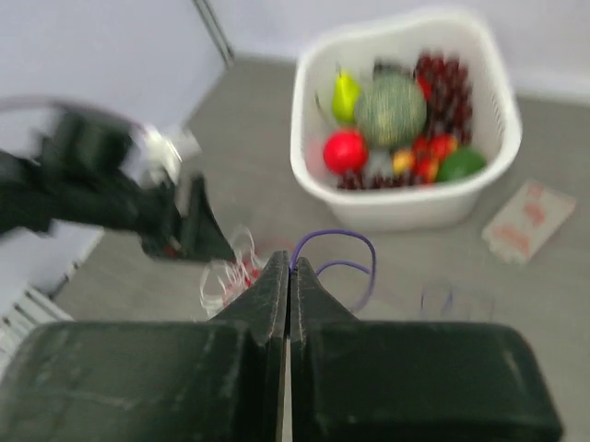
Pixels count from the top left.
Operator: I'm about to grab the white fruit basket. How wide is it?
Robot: About 295 millimeters
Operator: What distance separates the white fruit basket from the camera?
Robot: About 558 millimeters
